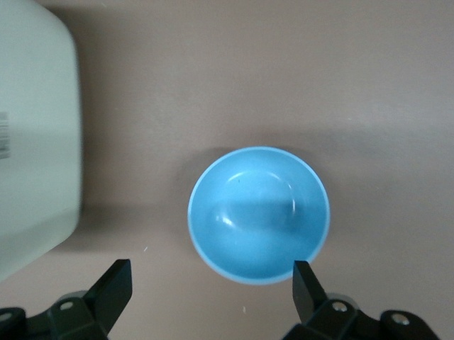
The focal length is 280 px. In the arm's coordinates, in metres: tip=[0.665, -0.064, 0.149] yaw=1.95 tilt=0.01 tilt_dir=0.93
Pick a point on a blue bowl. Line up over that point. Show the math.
Blue bowl: at (259, 208)
Going straight down, the gripper lands at: (219, 217)
Offset right in the image ≈ 0.044 m
Offset up in the image ≈ 0.008 m
Image right, in the arm's axes = (cos(yaw), sin(yaw)) = (cos(1.95), sin(1.95)) = (-0.370, 0.929)
Image up, in the arm's axes = (-sin(yaw), cos(yaw)) = (-0.929, -0.370)
Move = offset right * image right + offset up * image up = 0.044 * (-0.370, 0.929) + 0.008 * (-0.929, -0.370) = (-0.024, 0.038) m
Goal = tip + move = (0.665, -0.064) + (-0.024, 0.038) = (0.641, -0.026) m
Length of the move = sqrt((-0.024)^2 + 0.038^2) = 0.045 m
Already lined up (within 0.02 m)? 0.045 >= 0.02, so no
